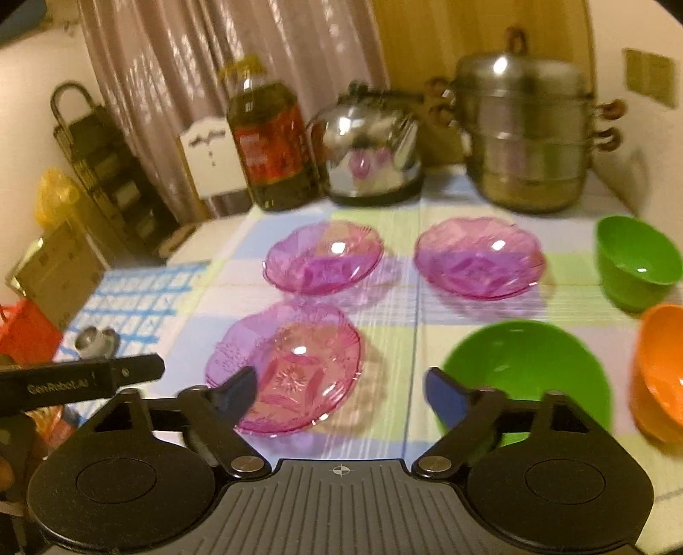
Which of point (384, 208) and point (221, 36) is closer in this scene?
point (384, 208)

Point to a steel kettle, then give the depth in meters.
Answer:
(367, 150), 0.560 meters

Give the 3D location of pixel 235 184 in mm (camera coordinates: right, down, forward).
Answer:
(-530, -560, 1506)

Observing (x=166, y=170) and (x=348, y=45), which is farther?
(x=166, y=170)

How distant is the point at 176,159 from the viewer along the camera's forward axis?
179.8cm

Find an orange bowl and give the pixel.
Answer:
(662, 367)

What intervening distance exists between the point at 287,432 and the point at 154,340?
0.84 metres

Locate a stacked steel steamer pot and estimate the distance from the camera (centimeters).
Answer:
(525, 132), 39.7 centimeters

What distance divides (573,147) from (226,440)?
587mm

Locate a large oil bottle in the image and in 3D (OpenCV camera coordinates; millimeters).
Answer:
(269, 145), at (-141, -300, 588)

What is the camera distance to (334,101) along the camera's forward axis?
1445 mm

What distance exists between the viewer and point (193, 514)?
0.04 m

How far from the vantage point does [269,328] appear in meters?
0.40

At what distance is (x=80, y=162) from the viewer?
1.40m

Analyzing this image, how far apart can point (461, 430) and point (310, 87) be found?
172.1 centimetres

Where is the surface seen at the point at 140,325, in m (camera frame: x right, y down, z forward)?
(-0.719, 0.112, 0.992)

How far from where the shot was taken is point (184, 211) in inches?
82.72

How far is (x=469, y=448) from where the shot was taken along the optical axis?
6.1 cm

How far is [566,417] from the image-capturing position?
2.78 inches

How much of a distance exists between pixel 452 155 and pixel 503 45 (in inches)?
12.45

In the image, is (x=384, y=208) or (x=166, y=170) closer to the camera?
(x=384, y=208)
